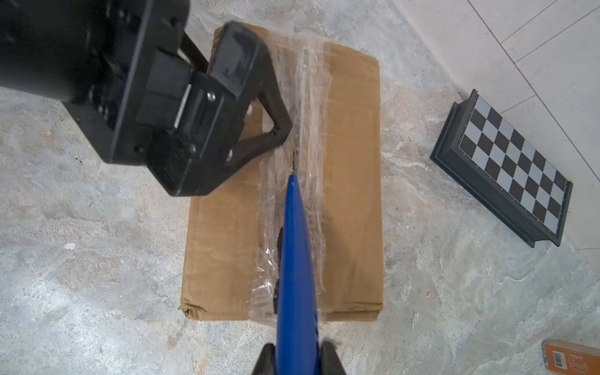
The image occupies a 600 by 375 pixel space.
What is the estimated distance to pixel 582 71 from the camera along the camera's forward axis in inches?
15.66

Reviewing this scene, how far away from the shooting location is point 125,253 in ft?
0.863

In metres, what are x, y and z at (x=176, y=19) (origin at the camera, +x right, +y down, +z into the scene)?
(-0.042, -0.053, 0.092)

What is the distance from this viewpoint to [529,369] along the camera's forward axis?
0.400 metres

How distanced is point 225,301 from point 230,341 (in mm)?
166

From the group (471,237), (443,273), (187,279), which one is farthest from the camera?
(471,237)

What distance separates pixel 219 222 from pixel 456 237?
1.304ft

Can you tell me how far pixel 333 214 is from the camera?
6.87 inches

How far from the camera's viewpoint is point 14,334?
0.219 m

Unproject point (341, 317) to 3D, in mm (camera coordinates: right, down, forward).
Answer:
(27, 79, 161)

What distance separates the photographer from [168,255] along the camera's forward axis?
0.276 m

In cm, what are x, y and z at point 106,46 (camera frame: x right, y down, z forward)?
(-7.2, -4.9, 9.9)

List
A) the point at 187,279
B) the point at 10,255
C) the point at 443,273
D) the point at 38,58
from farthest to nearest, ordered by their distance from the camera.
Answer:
1. the point at 443,273
2. the point at 10,255
3. the point at 187,279
4. the point at 38,58

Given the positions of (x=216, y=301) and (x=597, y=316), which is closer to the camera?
(x=216, y=301)

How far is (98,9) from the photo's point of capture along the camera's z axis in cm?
9.5

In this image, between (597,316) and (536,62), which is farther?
(597,316)

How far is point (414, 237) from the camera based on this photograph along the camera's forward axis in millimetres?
387

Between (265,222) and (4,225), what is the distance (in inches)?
10.66

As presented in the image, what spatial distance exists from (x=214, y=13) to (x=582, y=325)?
777 mm

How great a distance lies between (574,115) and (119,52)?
1.956 ft

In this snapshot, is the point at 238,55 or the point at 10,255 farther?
the point at 10,255

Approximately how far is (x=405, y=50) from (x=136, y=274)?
1.681 ft

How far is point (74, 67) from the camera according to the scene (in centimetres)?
9.7
